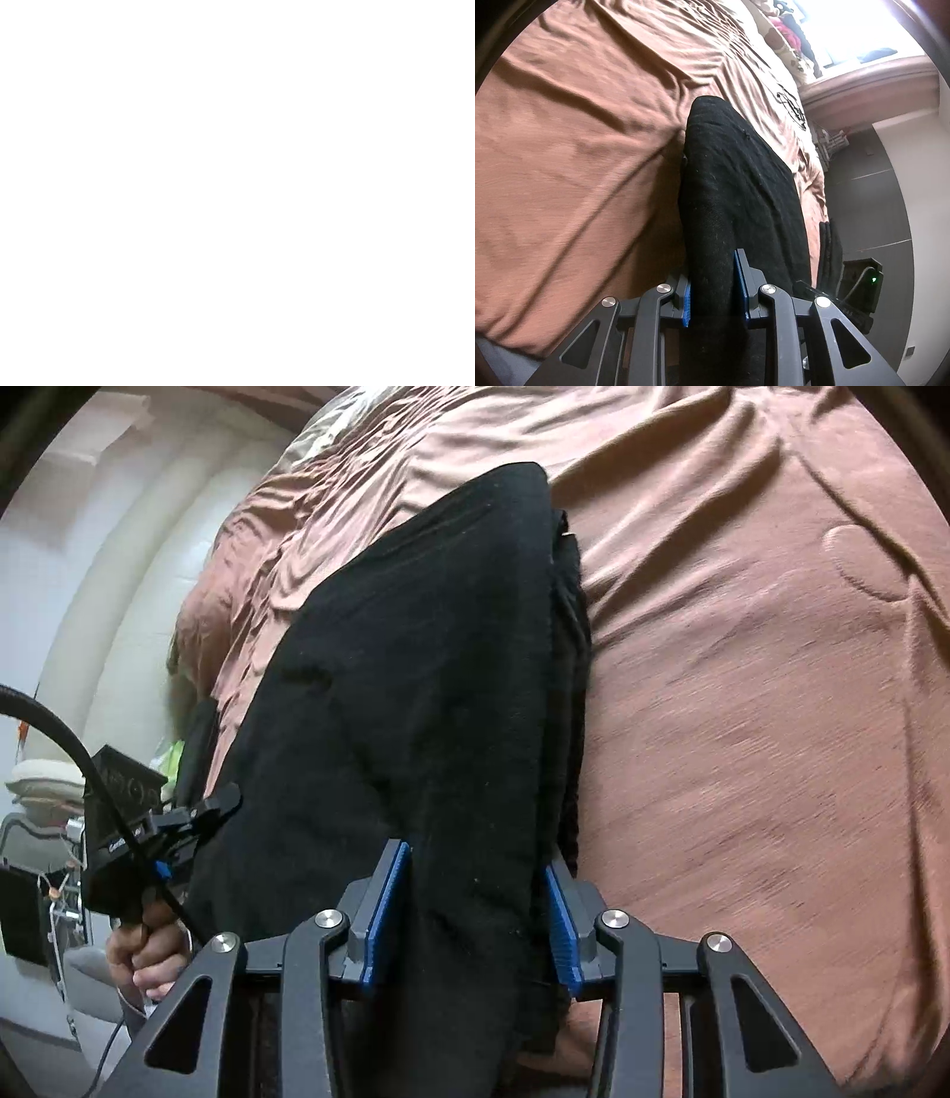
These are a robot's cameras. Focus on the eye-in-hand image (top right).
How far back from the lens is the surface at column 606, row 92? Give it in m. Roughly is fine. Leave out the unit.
0.14
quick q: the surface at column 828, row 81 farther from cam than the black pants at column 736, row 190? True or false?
true
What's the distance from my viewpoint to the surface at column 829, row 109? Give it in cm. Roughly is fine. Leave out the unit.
128
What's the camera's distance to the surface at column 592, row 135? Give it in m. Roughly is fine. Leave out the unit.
0.13
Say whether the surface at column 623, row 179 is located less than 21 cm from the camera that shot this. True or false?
true
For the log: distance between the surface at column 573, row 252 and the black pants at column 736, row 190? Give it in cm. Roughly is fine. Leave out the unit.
12
